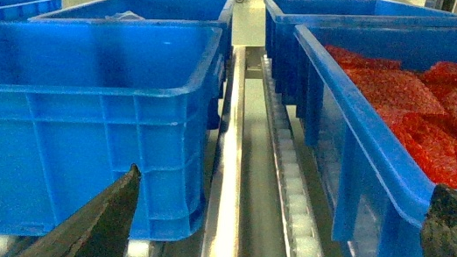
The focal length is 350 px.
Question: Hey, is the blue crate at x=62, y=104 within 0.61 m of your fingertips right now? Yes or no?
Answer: Yes

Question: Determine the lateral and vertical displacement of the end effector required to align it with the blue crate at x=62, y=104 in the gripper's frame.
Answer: Left: 0.158 m, down: 0.072 m

